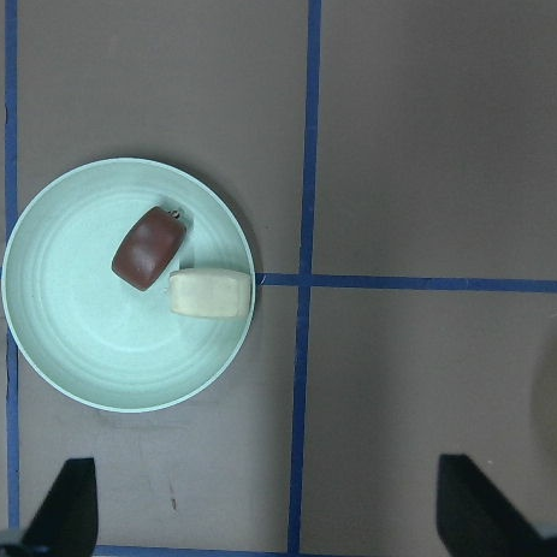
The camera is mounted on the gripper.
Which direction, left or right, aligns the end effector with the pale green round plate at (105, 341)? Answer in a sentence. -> The pale green round plate at (105, 341) is positioned to the gripper's left.
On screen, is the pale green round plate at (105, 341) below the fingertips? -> No.
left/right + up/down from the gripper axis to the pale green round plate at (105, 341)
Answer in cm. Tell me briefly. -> Go 10.7 cm left and 3.2 cm down.
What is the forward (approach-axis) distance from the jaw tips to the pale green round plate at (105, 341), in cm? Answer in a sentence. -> The approach-axis offset between the TCP and the pale green round plate at (105, 341) is 29.6 cm.
